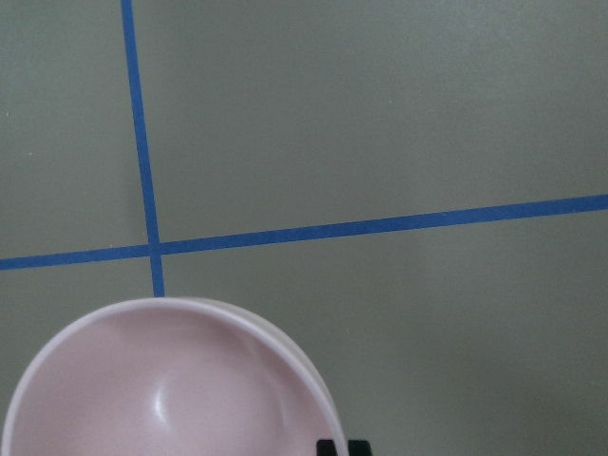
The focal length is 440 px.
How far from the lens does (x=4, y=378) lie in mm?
398

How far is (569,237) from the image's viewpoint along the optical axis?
297 millimetres

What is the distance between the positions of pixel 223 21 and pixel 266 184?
5.29 inches

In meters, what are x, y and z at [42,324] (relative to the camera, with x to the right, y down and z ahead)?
(-0.232, 0.087, 0.388)

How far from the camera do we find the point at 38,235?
387 mm

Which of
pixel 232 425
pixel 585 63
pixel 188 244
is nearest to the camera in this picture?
pixel 232 425

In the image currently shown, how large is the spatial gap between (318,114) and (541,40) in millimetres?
161

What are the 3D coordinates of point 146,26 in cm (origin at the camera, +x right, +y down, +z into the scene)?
(-13.0, -16.5, 36.1)

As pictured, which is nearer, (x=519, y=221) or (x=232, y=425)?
(x=232, y=425)

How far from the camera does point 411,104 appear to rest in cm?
31.7

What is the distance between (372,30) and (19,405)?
308 millimetres

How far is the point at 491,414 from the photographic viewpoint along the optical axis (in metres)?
0.310

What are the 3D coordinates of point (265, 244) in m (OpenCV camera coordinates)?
(-0.030, 0.014, 0.342)

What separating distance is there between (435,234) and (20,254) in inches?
14.07

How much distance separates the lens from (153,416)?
0.200m

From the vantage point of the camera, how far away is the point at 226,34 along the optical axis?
346 millimetres

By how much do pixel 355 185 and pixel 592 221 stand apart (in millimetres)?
161

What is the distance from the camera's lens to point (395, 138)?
0.320 m

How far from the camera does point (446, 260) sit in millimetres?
314

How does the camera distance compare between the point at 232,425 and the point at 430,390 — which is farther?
the point at 430,390

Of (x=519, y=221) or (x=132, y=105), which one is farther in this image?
(x=132, y=105)

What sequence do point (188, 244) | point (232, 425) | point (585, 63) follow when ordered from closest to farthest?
point (232, 425) < point (585, 63) < point (188, 244)

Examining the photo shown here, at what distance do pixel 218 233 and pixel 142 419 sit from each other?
0.173 meters
